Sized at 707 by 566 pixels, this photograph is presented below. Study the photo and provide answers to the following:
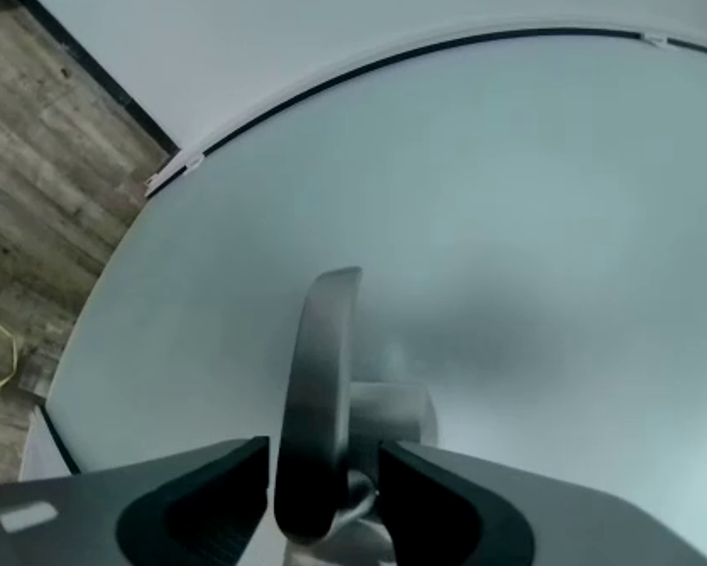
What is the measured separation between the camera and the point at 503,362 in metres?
0.15

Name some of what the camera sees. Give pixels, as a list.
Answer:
- frosted glass door [594, 234]
- door handle [320, 382]

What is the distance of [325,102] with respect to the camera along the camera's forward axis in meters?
0.51

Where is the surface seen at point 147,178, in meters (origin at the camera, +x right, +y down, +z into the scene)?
(-0.797, -0.450, 0.812)

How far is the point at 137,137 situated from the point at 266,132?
71.3 cm

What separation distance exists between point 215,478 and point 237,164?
605 millimetres

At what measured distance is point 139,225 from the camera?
2.226 feet

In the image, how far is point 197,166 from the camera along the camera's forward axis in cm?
69.3

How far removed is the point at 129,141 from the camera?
731 mm

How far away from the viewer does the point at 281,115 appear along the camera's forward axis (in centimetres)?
58.9

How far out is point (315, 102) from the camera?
1.772 ft

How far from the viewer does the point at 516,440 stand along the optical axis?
4.68 inches

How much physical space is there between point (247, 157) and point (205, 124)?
43.8 centimetres

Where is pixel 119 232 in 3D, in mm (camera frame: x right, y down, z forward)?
(-830, -215, 706)

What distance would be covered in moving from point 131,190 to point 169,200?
335 millimetres
